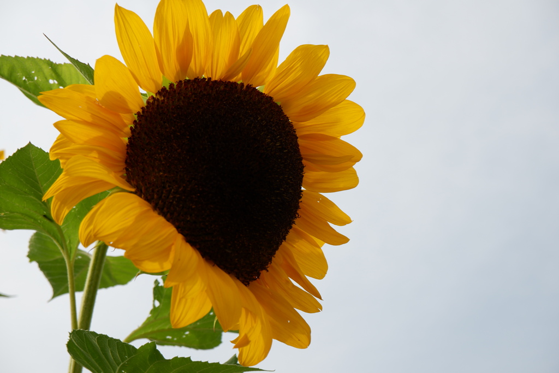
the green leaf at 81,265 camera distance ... 58.2 centimeters
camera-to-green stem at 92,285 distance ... 44.7 centimeters
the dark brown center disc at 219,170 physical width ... 11.5 centimeters
